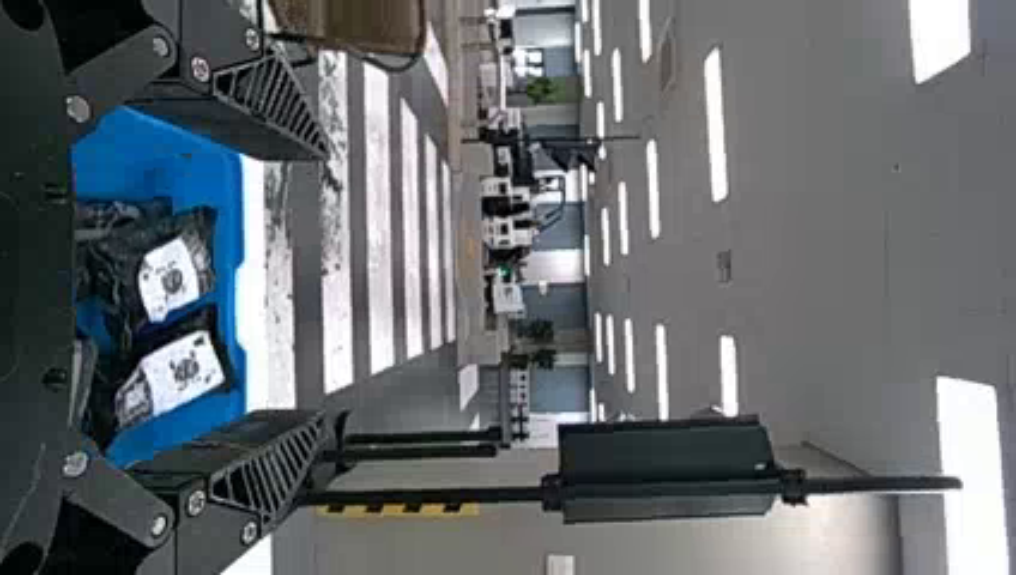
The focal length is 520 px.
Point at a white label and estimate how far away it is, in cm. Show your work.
Location: (180, 367)
Edge pixels: (151, 386), (214, 355)
Span in pixels = sqrt((214 - 151)**2 + (386 - 355)**2) = 70 px
Physical span ~ 5.9 cm
Depth = focal length * physical span / span in pixels = 520 * 5.9 / 70 = 43.8 cm
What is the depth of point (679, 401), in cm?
579.5
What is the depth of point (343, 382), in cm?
292.8
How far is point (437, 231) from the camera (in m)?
5.773
